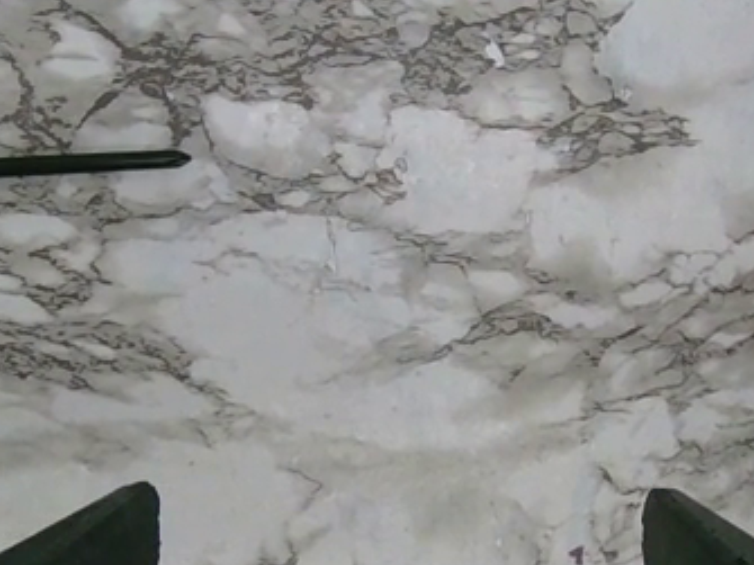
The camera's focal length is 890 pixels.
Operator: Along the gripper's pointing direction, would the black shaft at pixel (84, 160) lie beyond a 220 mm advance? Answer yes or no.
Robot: No.
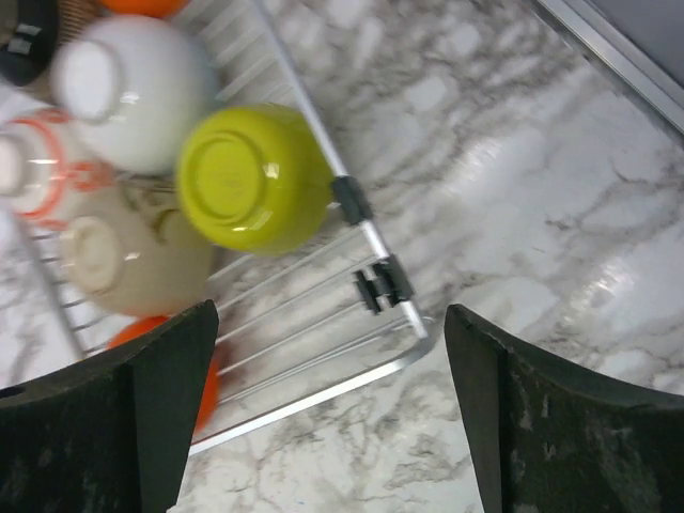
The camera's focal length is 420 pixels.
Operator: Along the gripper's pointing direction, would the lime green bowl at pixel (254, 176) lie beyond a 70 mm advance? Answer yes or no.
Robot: Yes.
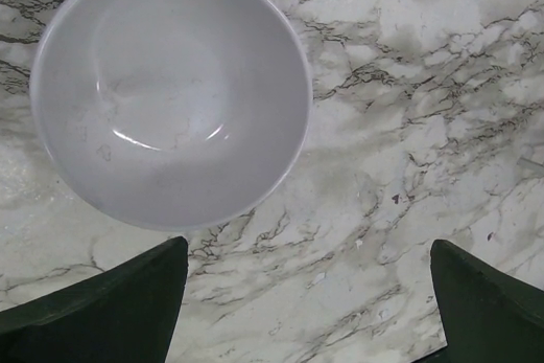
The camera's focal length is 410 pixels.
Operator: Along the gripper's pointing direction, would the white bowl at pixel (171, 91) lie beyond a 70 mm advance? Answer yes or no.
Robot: Yes.
